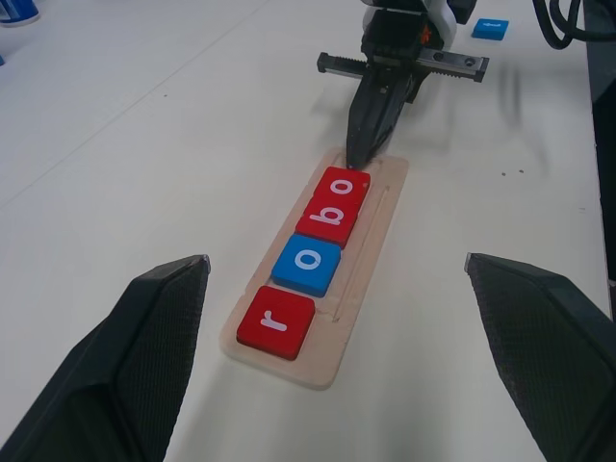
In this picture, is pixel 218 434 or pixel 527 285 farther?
pixel 218 434

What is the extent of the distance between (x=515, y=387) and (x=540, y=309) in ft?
0.066

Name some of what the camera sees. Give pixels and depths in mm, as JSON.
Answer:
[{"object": "blue block", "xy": [491, 28], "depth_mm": 387}, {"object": "wooden tray", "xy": [371, 252], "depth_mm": 215}]

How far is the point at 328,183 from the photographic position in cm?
24.6

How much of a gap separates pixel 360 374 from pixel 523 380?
102 millimetres

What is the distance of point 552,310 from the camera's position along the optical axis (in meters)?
0.070

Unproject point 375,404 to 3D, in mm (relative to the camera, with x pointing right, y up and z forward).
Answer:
(29, -75, 164)

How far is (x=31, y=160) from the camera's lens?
1.011ft

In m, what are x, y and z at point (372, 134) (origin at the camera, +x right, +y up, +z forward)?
(0.043, 0.066, 0.255)

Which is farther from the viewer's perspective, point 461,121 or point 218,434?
point 461,121

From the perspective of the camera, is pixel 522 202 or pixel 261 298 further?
pixel 522 202

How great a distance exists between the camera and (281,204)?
0.250 meters

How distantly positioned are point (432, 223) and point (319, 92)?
0.579 ft

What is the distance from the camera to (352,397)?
0.546 feet

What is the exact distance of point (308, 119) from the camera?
312 millimetres

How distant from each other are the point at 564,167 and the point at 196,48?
383mm

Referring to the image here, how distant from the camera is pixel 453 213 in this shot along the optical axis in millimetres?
234

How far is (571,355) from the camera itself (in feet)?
0.215
